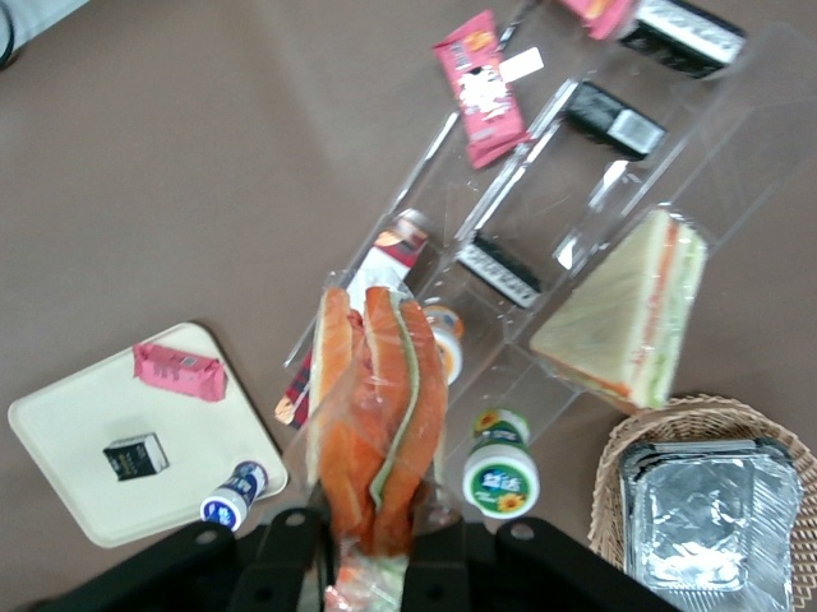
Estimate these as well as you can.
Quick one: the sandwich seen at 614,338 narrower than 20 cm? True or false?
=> true
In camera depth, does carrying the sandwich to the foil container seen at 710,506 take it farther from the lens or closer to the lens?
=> farther
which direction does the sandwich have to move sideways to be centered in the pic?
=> left
